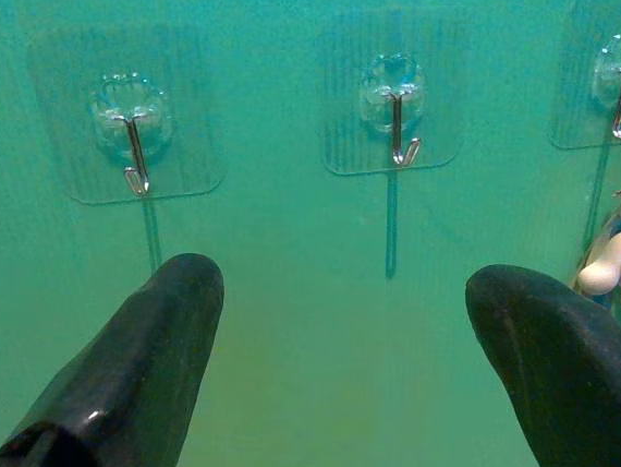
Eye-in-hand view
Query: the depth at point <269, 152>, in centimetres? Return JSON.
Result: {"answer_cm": 15.4}
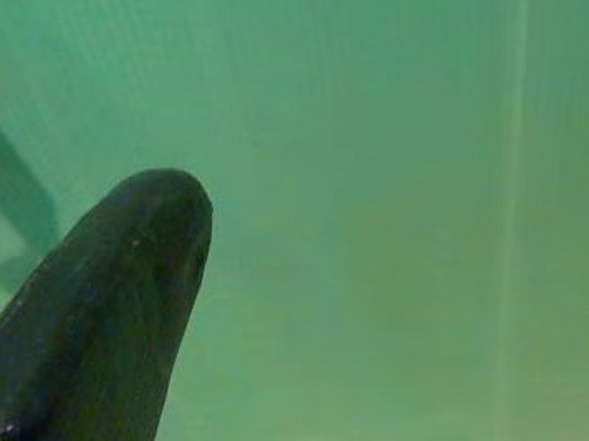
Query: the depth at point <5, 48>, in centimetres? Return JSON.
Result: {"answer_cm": 15.2}
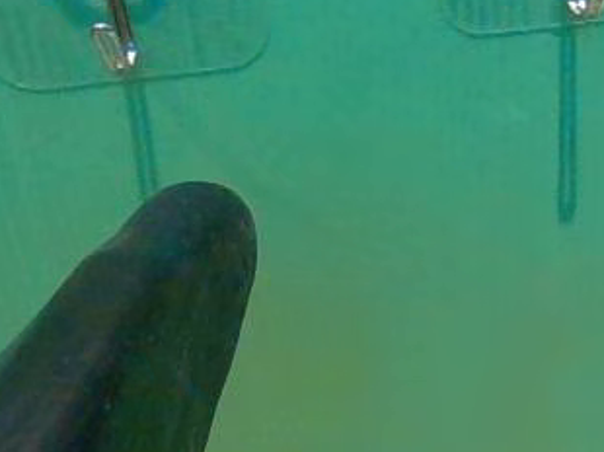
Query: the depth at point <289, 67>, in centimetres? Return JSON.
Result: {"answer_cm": 15.8}
